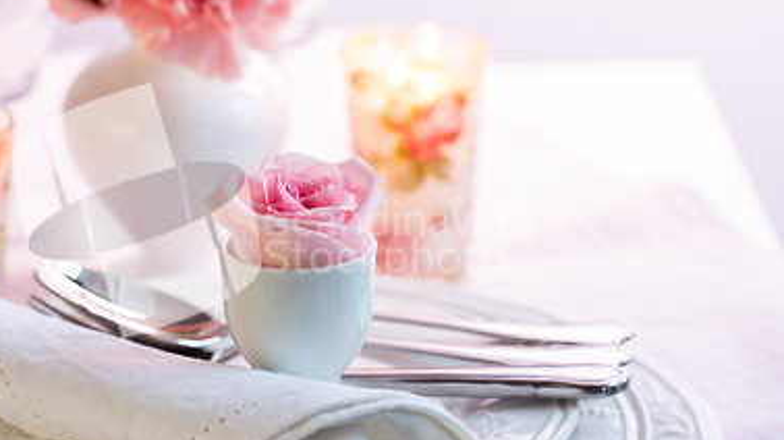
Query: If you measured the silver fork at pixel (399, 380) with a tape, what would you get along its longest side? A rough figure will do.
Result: About 20 centimetres.
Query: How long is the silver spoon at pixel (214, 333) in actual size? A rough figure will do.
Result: About 21 centimetres.
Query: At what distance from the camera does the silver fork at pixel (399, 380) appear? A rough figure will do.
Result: About 53 centimetres.
